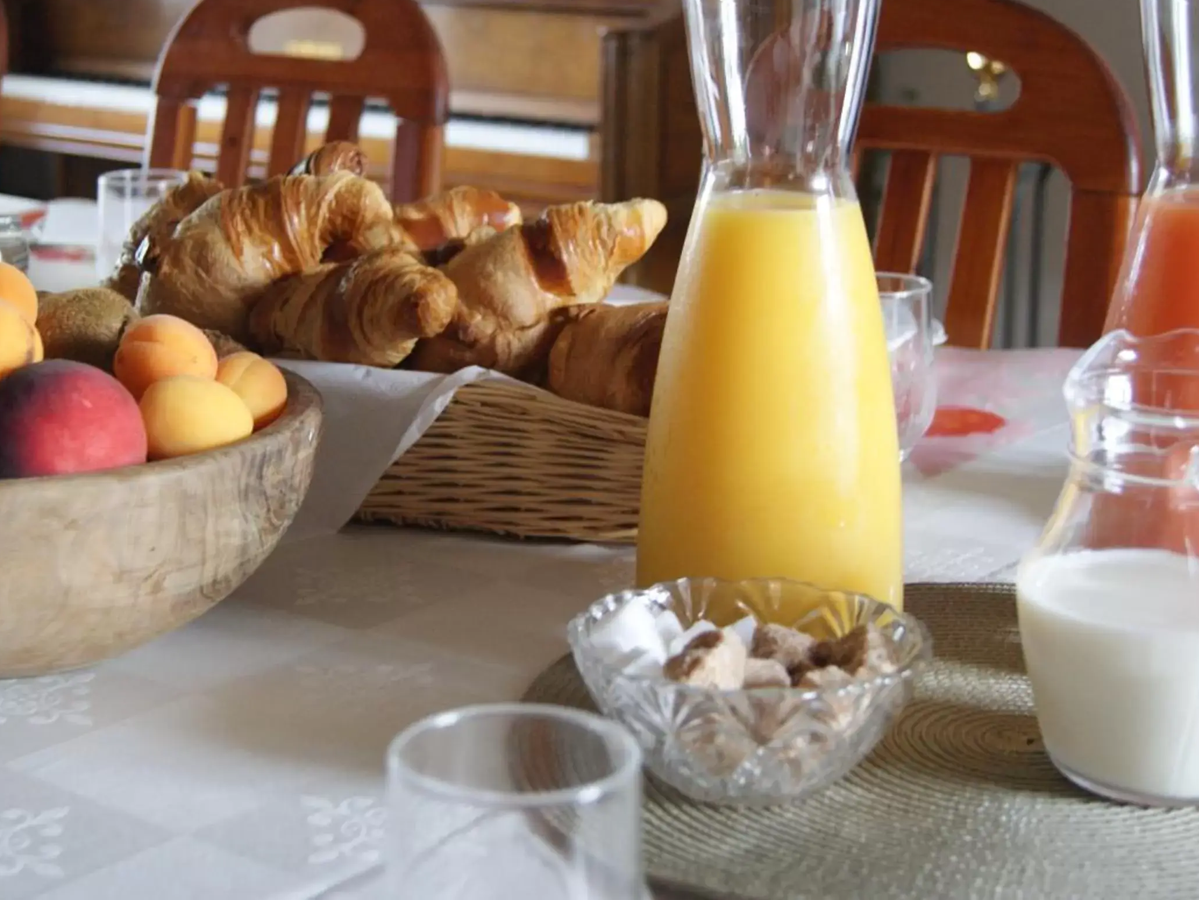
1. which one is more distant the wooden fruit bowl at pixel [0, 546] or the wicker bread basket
wicker bread basket
